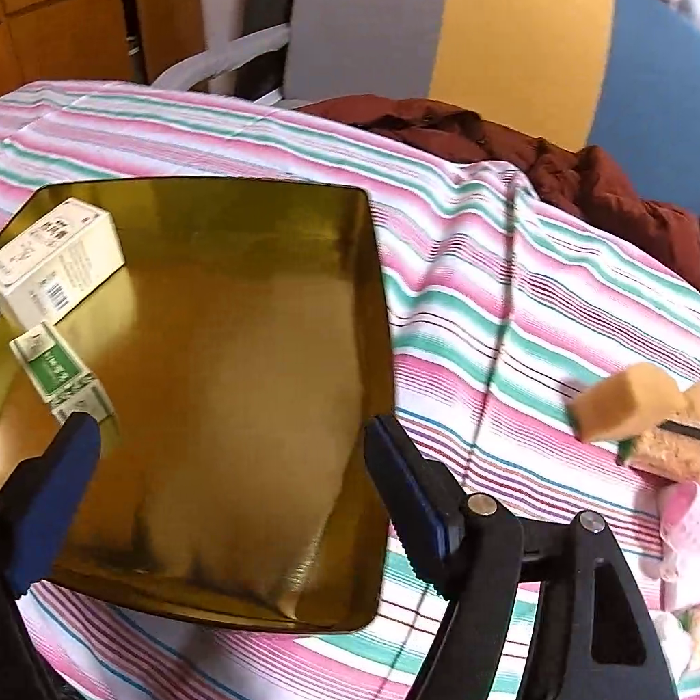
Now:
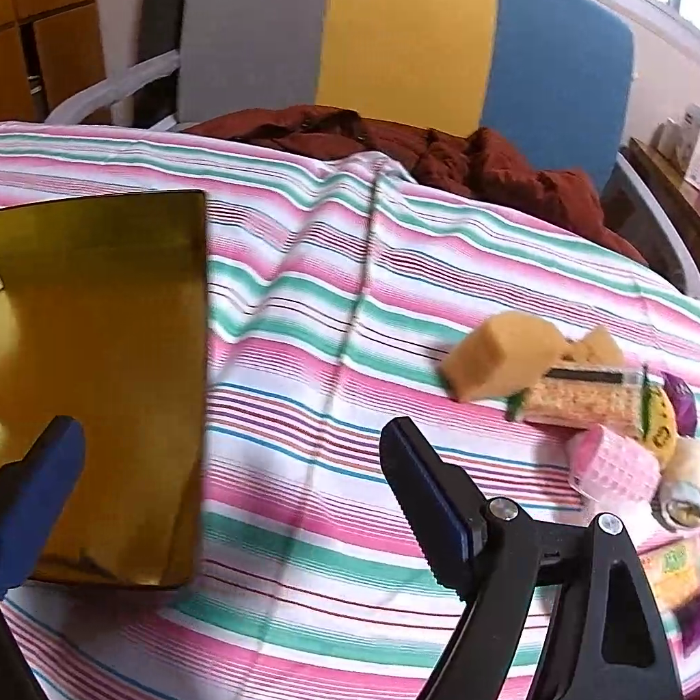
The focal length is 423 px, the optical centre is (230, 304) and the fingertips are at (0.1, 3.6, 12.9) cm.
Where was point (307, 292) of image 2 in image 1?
[455, 311]
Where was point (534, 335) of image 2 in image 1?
[662, 390]
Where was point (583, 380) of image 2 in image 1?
[685, 435]
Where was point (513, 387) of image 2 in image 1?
[630, 433]
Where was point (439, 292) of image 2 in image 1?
[570, 325]
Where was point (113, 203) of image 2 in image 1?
[261, 188]
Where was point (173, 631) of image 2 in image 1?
[309, 658]
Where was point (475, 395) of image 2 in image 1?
[598, 437]
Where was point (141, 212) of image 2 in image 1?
[290, 201]
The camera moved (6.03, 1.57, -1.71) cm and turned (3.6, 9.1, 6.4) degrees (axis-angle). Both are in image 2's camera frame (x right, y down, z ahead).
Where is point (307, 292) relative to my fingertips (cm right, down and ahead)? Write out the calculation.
Match in image 1: (455, 311)
Lens distortion: too large to triangulate
Depth ≈ 30.5 cm
Right of the camera = (x - centre x) · depth / focal length = (307 - 230) · 30.5 / 423 = 5.6 cm
Down from the camera = (y - centre y) · depth / focal length = (292 - 304) · 30.5 / 423 = -0.9 cm
From the fingertips = (right, down, depth) - fingertips = (5.6, -0.9, 30.5) - (0.1, 3.6, 12.9) = (5.5, -4.5, 17.6) cm
Would the fingertips close on that exact spot? no
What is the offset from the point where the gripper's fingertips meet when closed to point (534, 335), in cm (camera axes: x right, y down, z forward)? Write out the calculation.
Match in image 1: (662, 390)
Lens distortion: too large to triangulate
Depth ≈ 20.5 cm
Right of the camera ≈ 18.3 cm
Down from the camera ≈ 1.9 cm
From the fingertips = (right, down, depth) - fingertips = (18.3, 1.9, 20.5) - (0.1, 3.6, 12.9) = (18.2, -1.7, 7.6) cm
Would the fingertips close on that exact spot? no
